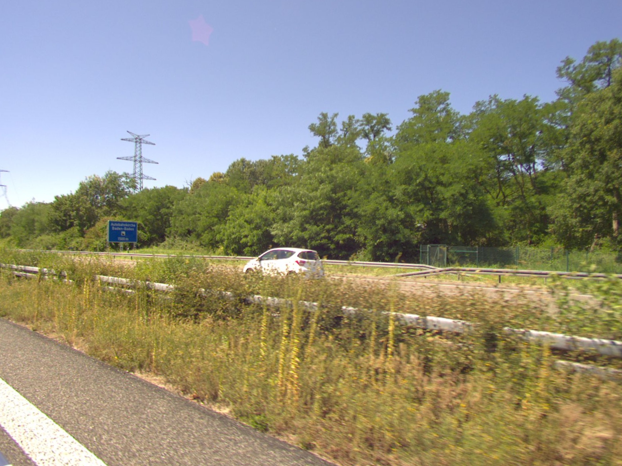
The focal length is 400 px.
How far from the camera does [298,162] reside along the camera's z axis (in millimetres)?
63627

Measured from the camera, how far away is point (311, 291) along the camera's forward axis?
45.9 ft

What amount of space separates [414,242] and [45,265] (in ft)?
92.0

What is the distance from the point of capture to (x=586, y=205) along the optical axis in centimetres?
2702

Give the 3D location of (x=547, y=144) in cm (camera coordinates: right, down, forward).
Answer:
(2371, -867, 4169)

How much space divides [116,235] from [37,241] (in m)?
39.6

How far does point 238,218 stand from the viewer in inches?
1809

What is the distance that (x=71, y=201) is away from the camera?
2421 inches

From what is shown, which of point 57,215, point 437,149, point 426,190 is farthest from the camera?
point 57,215

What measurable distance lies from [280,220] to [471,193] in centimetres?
1850

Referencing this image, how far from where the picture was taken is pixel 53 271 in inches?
364

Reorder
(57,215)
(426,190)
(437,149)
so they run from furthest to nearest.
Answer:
(57,215), (426,190), (437,149)

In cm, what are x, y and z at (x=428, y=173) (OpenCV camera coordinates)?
(967, -478, 3368)

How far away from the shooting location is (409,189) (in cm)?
3378

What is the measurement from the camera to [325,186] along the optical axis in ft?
130

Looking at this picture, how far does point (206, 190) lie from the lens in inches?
2367

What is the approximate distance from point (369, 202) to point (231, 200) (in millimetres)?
20962

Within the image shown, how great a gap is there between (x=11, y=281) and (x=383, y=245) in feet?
90.9

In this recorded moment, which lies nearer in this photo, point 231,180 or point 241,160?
point 231,180

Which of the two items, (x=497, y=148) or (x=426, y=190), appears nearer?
(x=426, y=190)

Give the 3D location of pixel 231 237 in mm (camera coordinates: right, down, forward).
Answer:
(-8699, 410, 43502)

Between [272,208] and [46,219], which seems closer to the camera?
[272,208]

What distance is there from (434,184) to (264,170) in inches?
1542
